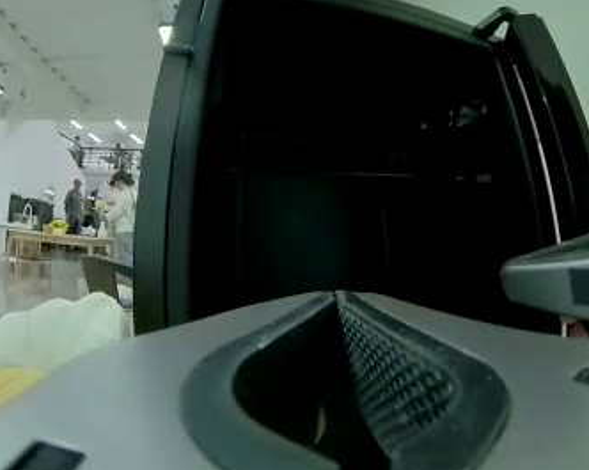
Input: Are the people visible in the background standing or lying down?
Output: Standing
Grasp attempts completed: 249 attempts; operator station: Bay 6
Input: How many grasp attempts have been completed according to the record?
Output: 249 attempts
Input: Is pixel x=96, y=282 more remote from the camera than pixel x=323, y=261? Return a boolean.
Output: True
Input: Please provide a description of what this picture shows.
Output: A grey gripper faces a large, dark, black-framed structure, while people stand near a table in a bright indoor space on the left.
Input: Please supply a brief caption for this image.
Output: Gripper before a large black-framed structure
